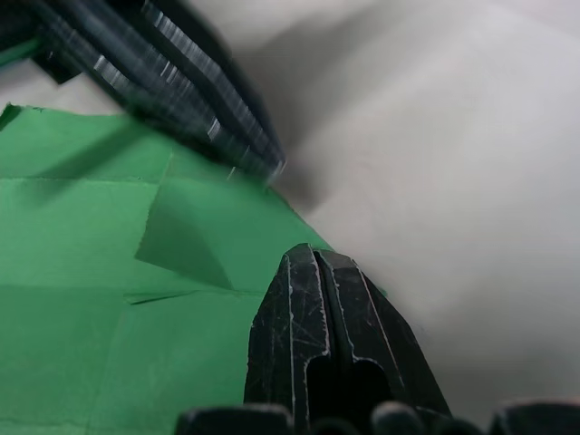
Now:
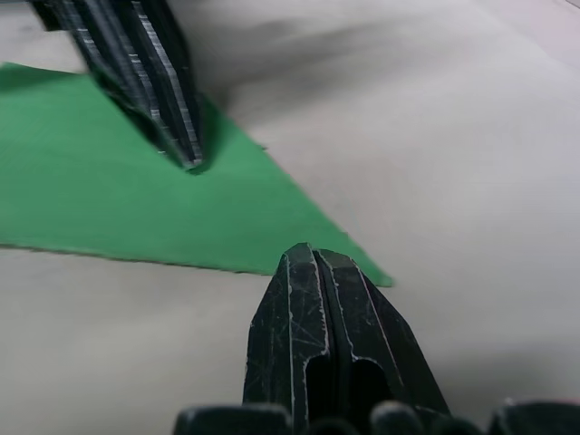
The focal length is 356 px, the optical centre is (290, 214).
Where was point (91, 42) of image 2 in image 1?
moved
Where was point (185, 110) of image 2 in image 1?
moved
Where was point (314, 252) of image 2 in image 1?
on the gripper
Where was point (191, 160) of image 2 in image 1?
moved
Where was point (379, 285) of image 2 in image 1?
hidden
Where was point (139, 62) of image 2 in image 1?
moved
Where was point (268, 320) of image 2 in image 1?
on the gripper
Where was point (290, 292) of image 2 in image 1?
on the gripper
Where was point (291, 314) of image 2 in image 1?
on the gripper
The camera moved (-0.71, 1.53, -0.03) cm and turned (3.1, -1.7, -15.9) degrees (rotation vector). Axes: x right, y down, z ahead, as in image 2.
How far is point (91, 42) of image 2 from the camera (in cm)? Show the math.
Same point in image 1: it moved, so can't triangulate
Depth by eye ≈ 10.3 cm
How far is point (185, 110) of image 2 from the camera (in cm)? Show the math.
Same point in image 1: it moved, so can't triangulate
Depth by eye ≈ 10.8 cm
